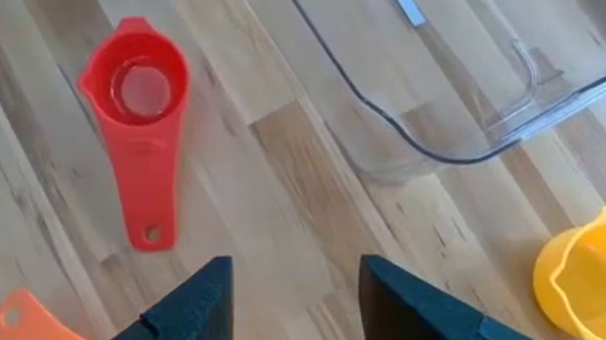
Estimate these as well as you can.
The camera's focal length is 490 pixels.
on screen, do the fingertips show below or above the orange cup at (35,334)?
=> Above
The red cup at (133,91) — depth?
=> 31.4 cm
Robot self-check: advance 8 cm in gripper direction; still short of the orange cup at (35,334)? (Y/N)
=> Y
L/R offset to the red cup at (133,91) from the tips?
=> Left: 8.9 cm
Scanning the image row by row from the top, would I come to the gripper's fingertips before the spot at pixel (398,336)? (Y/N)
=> Y
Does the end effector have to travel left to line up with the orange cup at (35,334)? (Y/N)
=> Y
